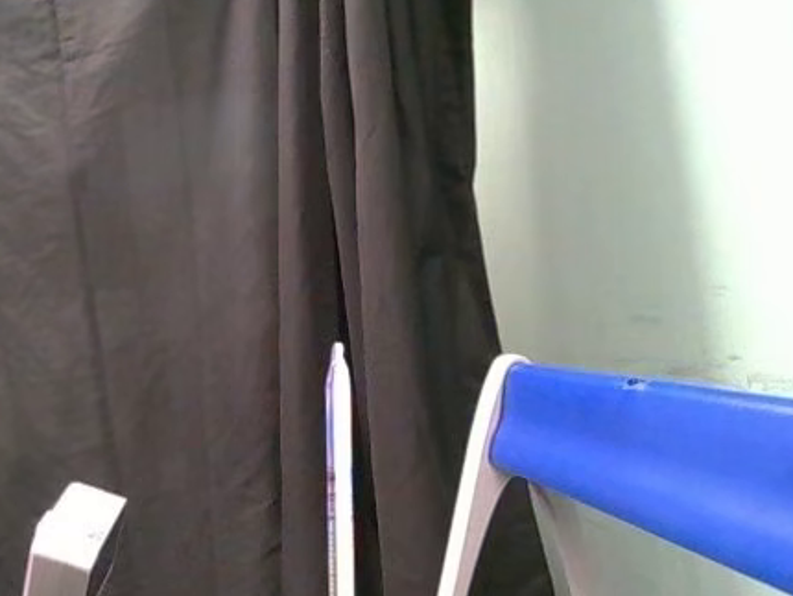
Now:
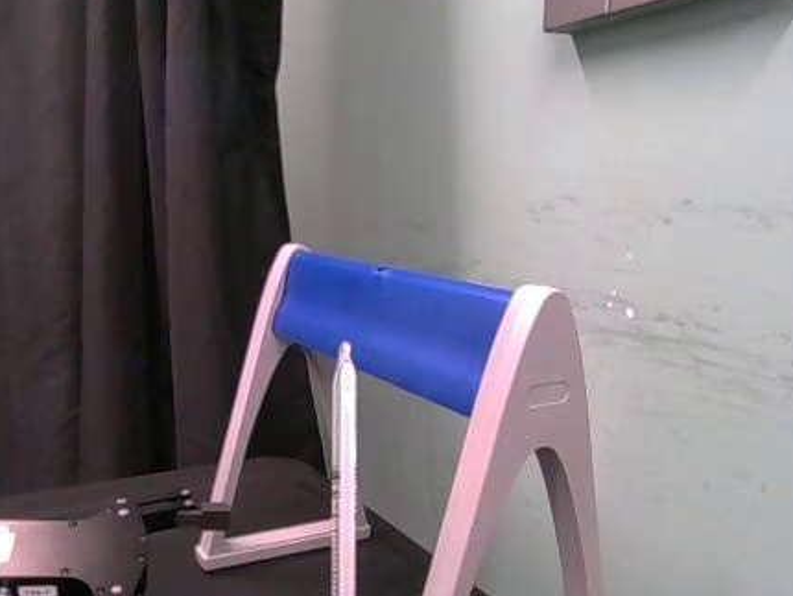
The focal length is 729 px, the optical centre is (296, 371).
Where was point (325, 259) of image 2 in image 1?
[551, 371]
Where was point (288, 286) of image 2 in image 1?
[506, 407]
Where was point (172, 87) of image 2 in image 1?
[363, 199]
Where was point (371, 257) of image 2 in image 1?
[596, 359]
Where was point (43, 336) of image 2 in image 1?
[243, 462]
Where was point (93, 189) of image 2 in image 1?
[288, 310]
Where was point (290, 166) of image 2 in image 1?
[493, 269]
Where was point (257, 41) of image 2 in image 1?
[450, 143]
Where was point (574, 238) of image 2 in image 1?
out of view
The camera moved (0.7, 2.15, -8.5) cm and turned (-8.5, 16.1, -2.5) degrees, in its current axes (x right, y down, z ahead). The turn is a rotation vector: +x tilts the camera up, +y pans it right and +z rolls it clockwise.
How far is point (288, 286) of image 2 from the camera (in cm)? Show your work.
Match in image 1: (506, 407)
Lens distortion: small
Without the rotation = (506, 407) rotated by (8.5, -16.1, 2.5) degrees = (296, 303)
Disparity in y = 303 - 286 = 17 px
Pixels from centre = 303 - 371 = -68 px
Depth = (focal length × move down - pixels from centre × move ahead) / disparity = (729 × 2.15 - (-68) × (-8.5)) / 17 = (1567.35 - 578) / 17 = 989.35 / 17 = 58.2 cm
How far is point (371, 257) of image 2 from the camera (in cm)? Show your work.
Match in image 1: (596, 359)
Lens distortion: small
Without the rotation = (596, 359) rotated by (8.5, -16.1, 2.5) degrees = (380, 262)
Disparity in x = 380 - 371 = 9 px, too small to triangulate
Estimated depth ≈ 118.3 cm
